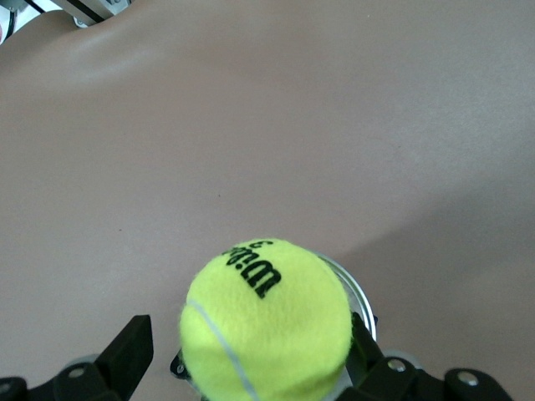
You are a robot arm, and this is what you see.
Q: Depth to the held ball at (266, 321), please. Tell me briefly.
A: Depth: 11.7 cm.
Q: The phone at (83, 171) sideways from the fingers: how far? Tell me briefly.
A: I can't tell, because I don't see any phone.
